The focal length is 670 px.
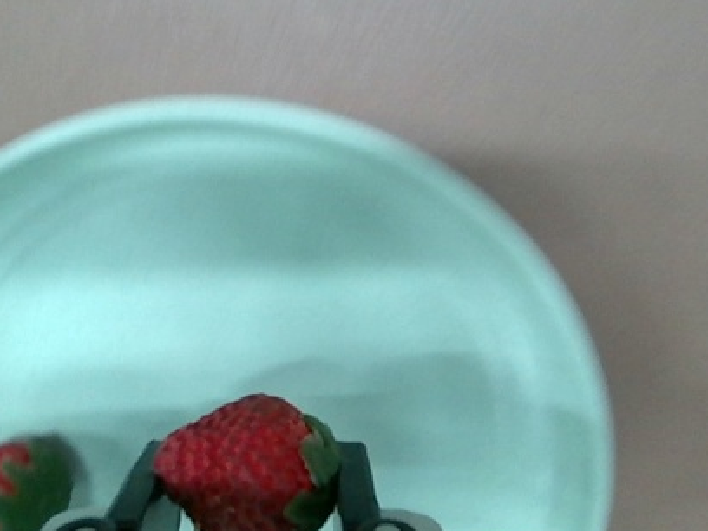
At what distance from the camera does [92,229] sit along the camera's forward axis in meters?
0.169

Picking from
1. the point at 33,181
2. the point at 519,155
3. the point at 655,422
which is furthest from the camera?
the point at 655,422

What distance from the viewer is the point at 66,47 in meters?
0.163

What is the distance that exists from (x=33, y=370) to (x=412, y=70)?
0.130 meters

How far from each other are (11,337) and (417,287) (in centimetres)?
11.1

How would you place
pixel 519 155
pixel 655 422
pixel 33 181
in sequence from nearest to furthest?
pixel 33 181
pixel 519 155
pixel 655 422

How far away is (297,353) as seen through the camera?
184 millimetres

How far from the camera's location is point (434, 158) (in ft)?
0.577

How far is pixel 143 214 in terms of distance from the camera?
0.170 meters

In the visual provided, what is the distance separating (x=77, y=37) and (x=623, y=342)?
16.7 centimetres

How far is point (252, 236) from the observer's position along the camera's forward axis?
17.4cm

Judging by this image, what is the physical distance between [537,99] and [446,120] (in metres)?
0.023

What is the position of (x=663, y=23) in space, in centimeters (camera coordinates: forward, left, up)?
(17.1, -7.7, 6.1)

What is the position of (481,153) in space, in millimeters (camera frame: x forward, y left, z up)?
(177, -33, 29)

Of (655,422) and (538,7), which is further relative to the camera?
(655,422)

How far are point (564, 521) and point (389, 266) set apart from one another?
81 millimetres

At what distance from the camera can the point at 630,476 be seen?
0.670ft

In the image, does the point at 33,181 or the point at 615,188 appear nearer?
the point at 33,181

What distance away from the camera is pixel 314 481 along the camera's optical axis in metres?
0.140

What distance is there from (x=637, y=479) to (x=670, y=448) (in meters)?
0.013

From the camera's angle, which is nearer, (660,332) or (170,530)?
(170,530)

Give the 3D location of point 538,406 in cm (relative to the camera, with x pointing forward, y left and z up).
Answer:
(18.3, -4.8, -3.7)

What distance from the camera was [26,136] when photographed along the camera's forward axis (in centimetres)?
16.8
